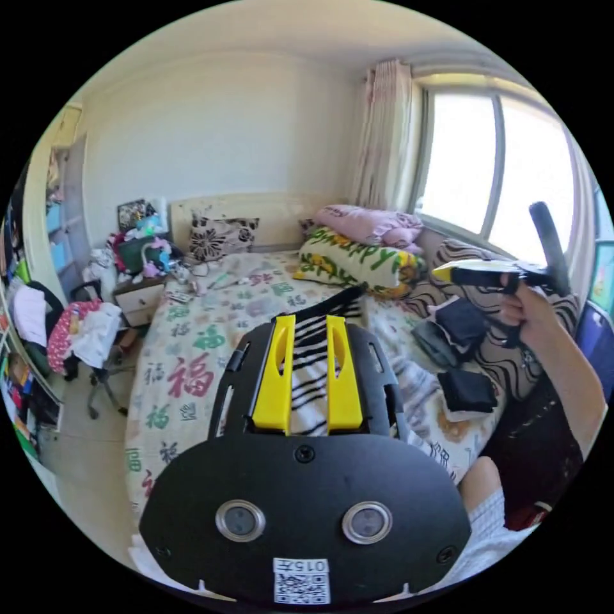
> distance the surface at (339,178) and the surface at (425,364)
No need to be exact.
2.5 meters
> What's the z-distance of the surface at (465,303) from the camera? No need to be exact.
0.9 meters
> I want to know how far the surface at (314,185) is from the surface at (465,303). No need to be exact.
2.2 meters
